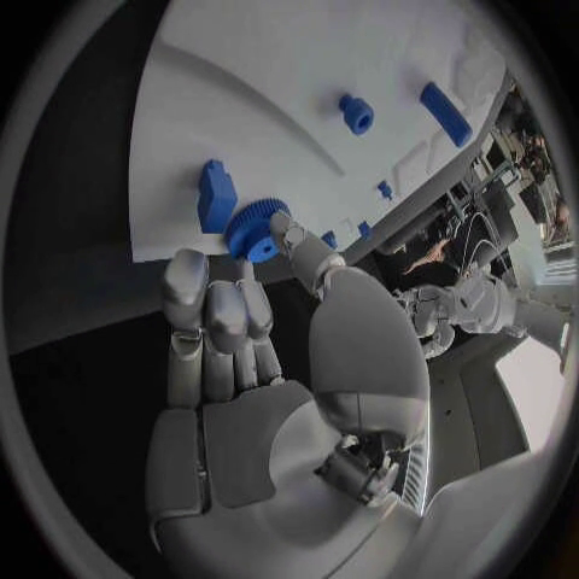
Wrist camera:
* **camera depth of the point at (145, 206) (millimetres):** 67
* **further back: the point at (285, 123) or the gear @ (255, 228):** gear @ (255, 228)
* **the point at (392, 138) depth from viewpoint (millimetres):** 104
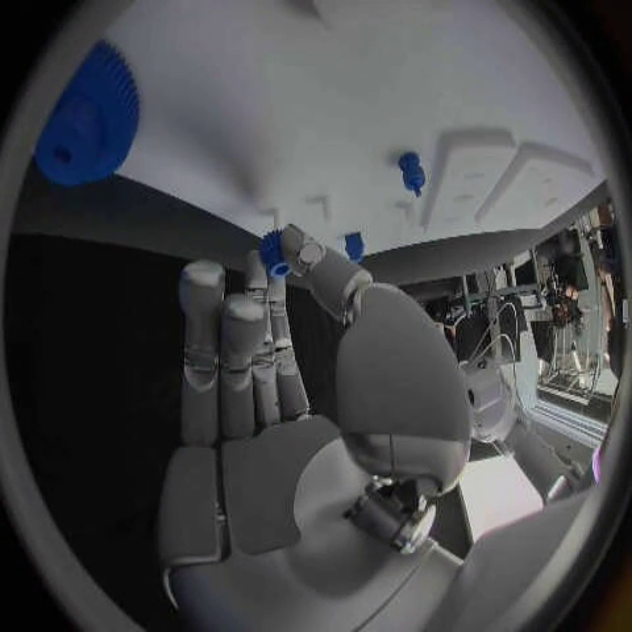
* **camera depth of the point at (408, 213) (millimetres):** 145
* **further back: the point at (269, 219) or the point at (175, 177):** point at (269, 219)
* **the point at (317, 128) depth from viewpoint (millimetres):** 69
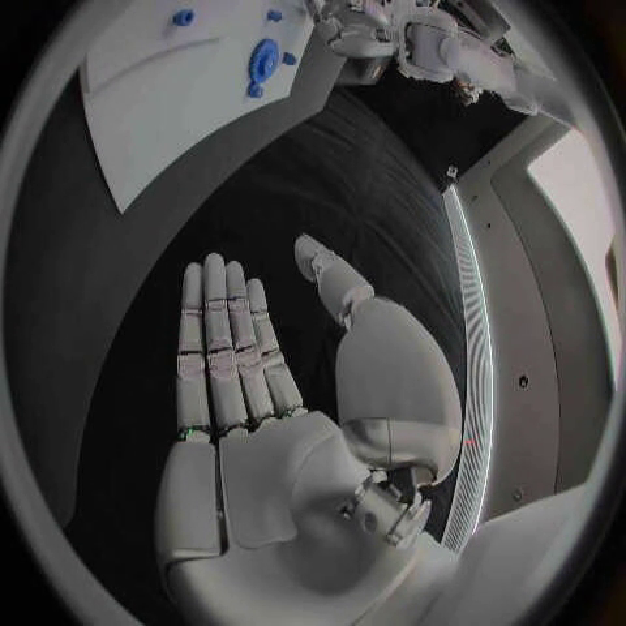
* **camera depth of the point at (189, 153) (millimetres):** 168
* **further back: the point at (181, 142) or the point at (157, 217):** point at (157, 217)
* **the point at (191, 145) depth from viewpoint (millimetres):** 159
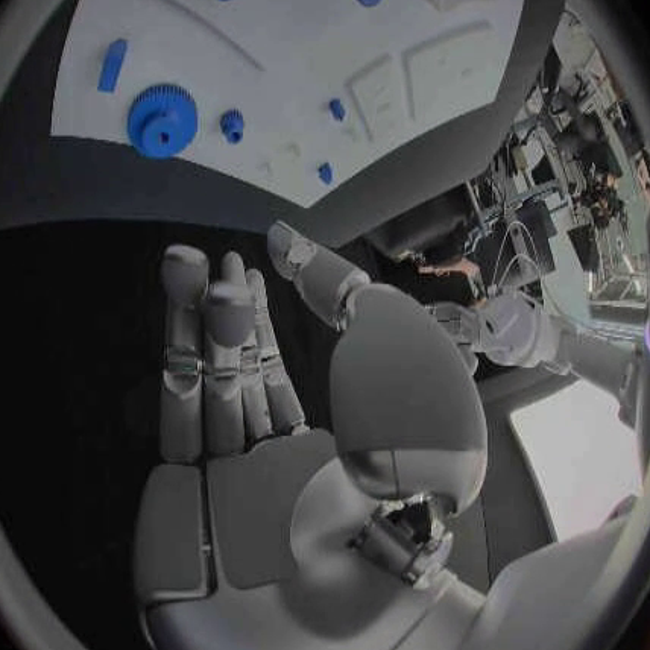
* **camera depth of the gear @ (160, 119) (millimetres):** 88
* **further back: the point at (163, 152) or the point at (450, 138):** point at (450, 138)
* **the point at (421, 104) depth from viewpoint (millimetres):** 191
